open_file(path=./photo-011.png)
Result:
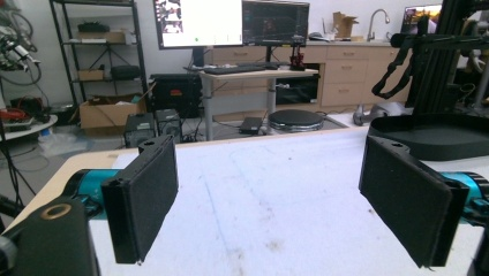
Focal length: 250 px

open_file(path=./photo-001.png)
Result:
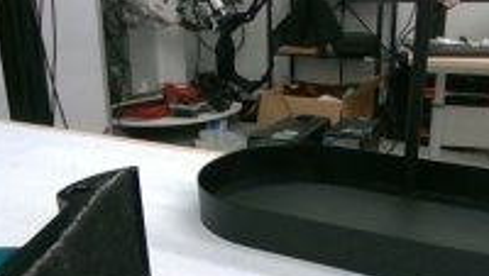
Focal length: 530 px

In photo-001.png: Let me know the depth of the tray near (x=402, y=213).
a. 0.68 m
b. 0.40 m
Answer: b
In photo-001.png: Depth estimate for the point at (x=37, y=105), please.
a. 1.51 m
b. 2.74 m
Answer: a
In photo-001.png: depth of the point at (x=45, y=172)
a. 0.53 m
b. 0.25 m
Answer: a
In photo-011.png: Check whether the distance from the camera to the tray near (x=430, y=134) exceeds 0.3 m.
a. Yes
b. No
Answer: a
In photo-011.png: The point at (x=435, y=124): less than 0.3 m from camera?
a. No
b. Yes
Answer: a
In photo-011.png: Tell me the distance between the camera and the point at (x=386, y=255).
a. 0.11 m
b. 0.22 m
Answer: b
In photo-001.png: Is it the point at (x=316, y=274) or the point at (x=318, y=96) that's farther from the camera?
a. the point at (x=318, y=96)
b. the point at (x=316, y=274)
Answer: a
